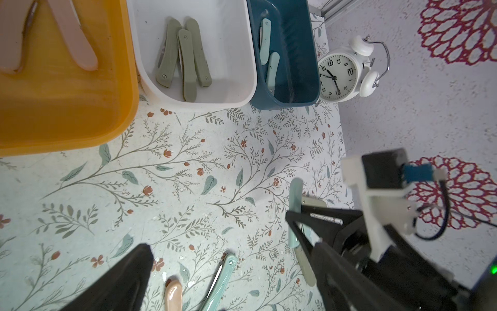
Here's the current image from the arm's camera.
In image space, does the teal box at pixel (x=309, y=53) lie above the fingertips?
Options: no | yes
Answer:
yes
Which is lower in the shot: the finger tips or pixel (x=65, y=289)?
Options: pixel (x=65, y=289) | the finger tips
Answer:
pixel (x=65, y=289)
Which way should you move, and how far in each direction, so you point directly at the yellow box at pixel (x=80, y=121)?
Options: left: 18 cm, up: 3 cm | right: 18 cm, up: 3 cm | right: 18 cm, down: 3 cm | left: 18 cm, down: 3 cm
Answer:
left: 18 cm, up: 3 cm
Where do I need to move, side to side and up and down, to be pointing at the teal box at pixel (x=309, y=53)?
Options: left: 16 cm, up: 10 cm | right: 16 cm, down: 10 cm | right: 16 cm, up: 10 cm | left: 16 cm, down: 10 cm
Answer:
right: 16 cm, up: 10 cm
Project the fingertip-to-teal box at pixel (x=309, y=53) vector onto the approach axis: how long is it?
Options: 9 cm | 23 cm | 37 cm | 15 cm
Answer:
37 cm
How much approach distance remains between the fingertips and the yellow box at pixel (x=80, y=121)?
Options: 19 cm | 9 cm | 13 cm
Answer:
13 cm
